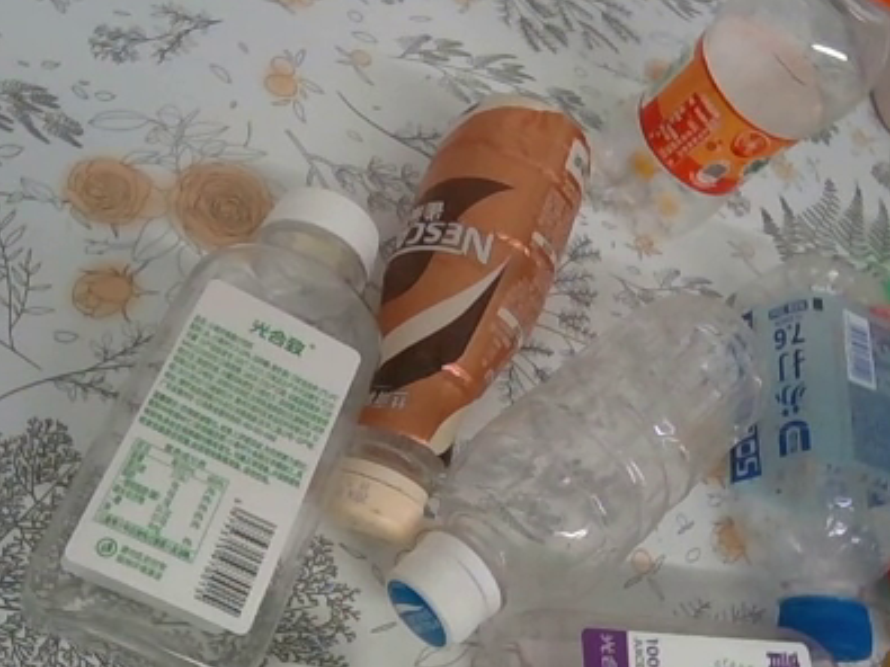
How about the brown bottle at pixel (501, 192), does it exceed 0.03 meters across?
yes
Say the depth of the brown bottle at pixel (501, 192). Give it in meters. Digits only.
0.305
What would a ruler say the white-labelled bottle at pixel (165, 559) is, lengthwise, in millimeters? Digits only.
156
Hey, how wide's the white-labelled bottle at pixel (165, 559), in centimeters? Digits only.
6.4
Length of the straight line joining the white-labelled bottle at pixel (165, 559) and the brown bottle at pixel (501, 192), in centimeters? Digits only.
16.3
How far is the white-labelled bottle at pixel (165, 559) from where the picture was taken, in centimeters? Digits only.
23.2
